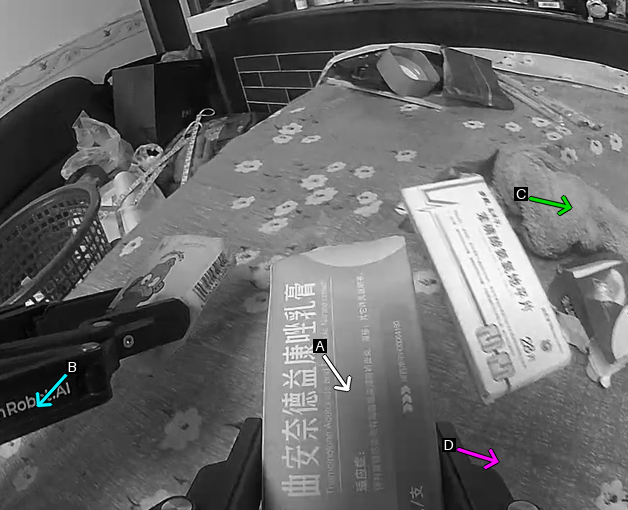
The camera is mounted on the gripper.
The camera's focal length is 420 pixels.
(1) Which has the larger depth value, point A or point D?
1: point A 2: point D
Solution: 2
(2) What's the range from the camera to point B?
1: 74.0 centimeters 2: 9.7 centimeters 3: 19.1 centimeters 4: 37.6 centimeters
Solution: 2
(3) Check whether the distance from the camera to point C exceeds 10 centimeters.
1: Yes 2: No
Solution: 1
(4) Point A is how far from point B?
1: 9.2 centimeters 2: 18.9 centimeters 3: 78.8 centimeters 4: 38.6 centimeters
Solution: 1
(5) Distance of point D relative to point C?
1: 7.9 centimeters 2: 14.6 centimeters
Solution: 2
